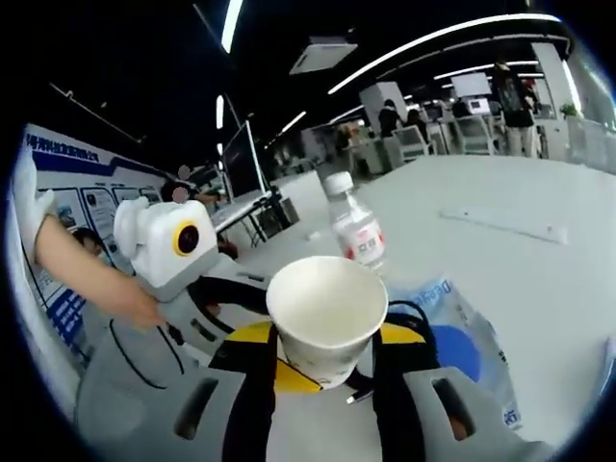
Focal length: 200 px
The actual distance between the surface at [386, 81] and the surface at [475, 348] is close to 503.6 cm.
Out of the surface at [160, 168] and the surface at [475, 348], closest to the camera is the surface at [475, 348].
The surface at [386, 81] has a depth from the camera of 343.6 cm.
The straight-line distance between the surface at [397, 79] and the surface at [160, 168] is 567.2 cm.
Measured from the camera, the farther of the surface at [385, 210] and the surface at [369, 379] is the surface at [385, 210].
